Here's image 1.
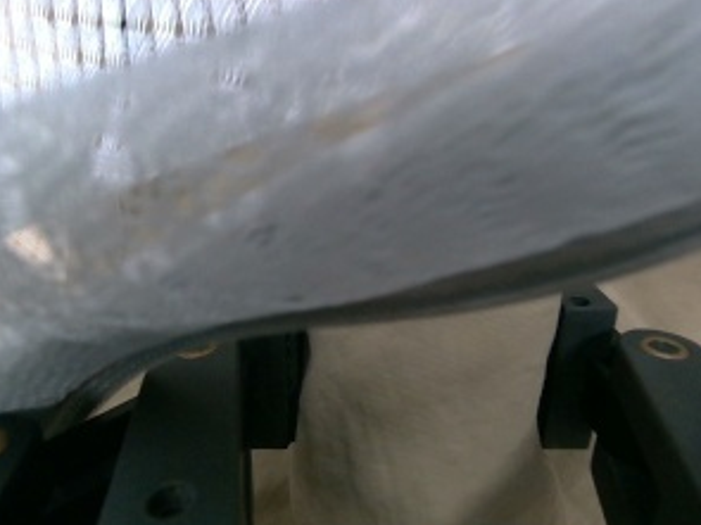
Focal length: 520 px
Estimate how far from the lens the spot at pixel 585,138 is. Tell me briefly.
Depth: 0.066m.
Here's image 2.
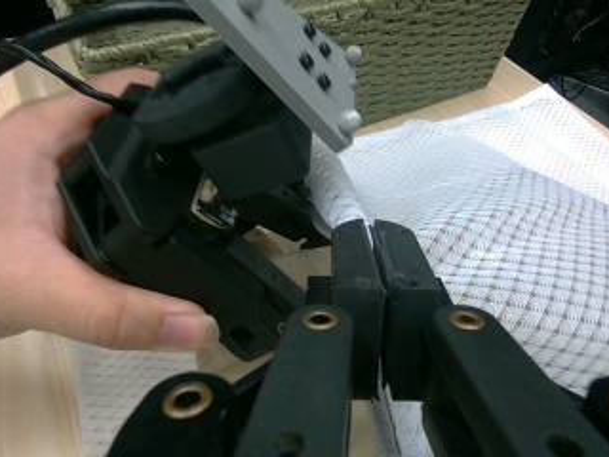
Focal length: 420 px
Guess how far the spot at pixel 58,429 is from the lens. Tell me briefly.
It's 0.221m away.
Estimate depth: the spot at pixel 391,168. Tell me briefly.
Its depth is about 0.348m.
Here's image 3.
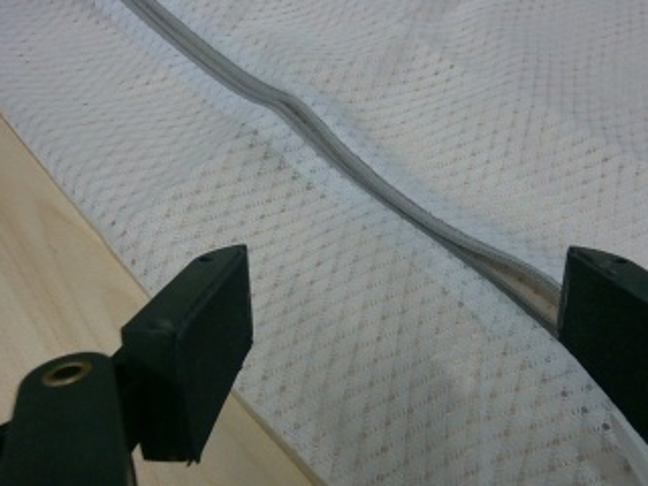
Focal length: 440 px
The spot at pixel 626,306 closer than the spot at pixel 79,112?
Yes
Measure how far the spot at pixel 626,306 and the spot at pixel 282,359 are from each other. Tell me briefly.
0.096m
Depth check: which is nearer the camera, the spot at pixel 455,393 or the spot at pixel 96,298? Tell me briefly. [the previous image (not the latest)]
Closer: the spot at pixel 455,393
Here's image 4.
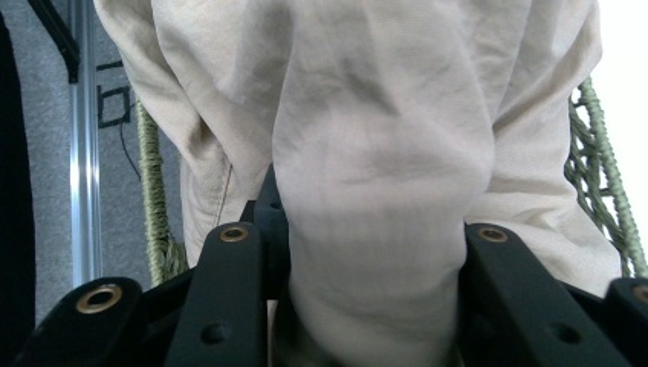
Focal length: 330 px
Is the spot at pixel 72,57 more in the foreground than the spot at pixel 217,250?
No
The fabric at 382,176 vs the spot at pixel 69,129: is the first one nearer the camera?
Yes
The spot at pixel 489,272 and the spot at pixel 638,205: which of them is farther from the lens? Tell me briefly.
Looks like the spot at pixel 638,205.
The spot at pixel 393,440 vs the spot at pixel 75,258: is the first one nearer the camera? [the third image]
Yes
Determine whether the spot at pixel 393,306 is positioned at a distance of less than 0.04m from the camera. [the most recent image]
No
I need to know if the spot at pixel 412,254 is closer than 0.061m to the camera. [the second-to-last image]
No
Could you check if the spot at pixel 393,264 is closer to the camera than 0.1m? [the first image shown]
Yes
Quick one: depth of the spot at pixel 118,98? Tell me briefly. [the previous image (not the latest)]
Around 0.205m.
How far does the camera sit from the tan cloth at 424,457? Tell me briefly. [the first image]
The tan cloth at 424,457 sits about 0.075m away.
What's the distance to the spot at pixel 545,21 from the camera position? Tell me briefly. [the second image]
Around 1.618m.
